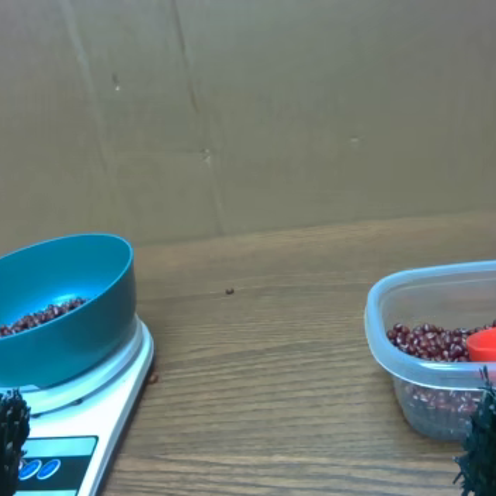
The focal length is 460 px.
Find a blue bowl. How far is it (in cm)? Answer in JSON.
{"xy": [72, 267], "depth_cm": 44.9}
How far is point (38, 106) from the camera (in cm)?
61.5
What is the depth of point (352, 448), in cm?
29.8
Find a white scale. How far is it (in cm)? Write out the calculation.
Location: (81, 409)
Edges: (20, 389), (121, 432)
Apparent size = sqrt((121 - 20)**2 + (432 - 389)**2) = 110 px
Real size ~ 8.2 cm
Depth = focal length * real size / apparent size = 460 * 8.2 / 110 = 34.3 cm
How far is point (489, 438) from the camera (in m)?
0.089
